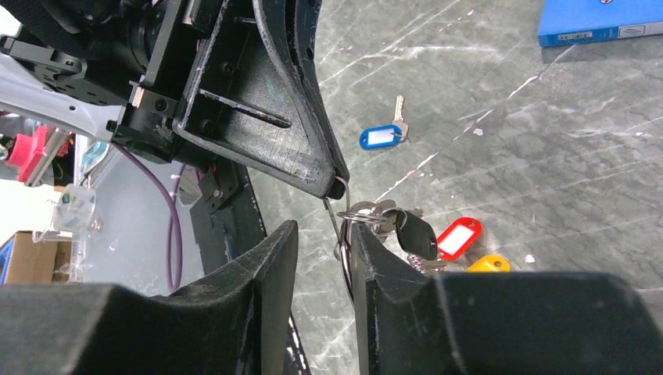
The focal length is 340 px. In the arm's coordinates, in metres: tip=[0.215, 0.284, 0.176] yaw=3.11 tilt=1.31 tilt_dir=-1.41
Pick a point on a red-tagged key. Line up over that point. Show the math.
Red-tagged key: at (461, 233)
Where the gripper would land: (452, 270)
Error right in the image ≈ 0.016 m
Error up in the image ≈ 0.025 m
Image right, in the arm's axes = (cos(yaw), sin(yaw)) = (cos(3.11), sin(3.11)) = (-1.000, 0.032)
Image up, in the arm's axes = (-sin(yaw), cos(yaw)) = (-0.032, -1.000)
Move = error right × image right + error up × image up = 0.016 × (-1.000, 0.032) + 0.025 × (-0.032, -1.000) = (-0.017, -0.024) m
New position = tip + move = (0.215, 0.284) + (-0.017, -0.024) = (0.198, 0.260) m
Distance to move = √((-0.017)² + (-0.024)²) = 0.029 m
Lined up before moving (within 0.02 m)? 0.029 ≥ 0.02, so no
